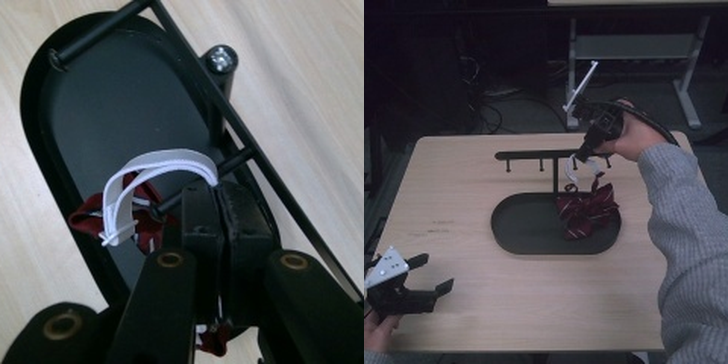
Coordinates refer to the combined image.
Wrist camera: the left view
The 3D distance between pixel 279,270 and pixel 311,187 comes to twenty-four centimetres.
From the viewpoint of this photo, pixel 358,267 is twenty-eight centimetres away.
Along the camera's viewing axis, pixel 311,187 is twenty-nine centimetres out.
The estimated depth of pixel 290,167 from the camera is twenty-nine centimetres.
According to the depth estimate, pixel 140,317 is six centimetres from the camera.
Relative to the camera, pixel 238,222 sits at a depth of eight centimetres.
